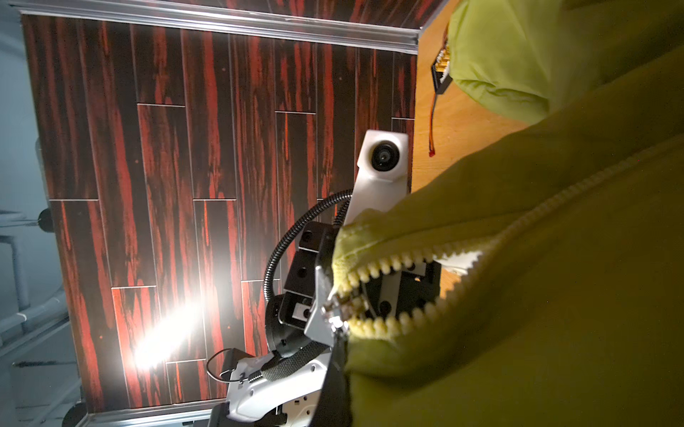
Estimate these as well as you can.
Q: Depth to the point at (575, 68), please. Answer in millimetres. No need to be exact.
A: 189 mm
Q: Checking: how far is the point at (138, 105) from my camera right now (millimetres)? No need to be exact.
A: 610 mm
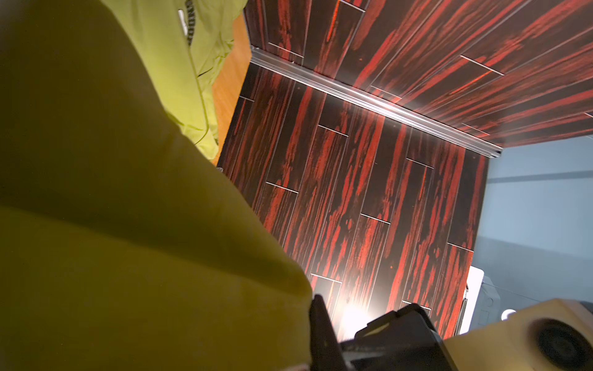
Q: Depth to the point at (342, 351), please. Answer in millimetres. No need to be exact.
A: 65 mm
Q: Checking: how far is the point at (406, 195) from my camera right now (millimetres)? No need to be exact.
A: 739 mm
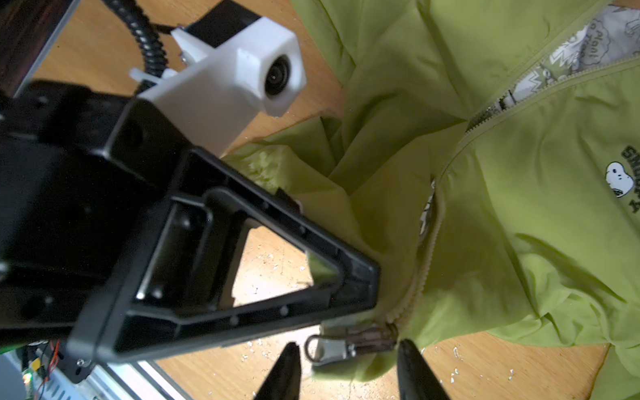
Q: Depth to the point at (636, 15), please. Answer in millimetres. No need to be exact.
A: 278 mm
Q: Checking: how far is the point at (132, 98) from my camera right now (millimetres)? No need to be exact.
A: 79 mm
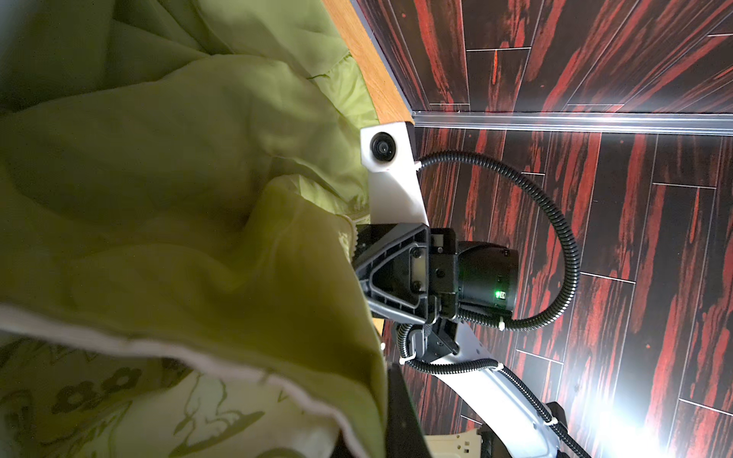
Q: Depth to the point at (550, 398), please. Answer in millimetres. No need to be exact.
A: 677 mm
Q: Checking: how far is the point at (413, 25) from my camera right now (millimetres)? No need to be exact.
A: 454 mm
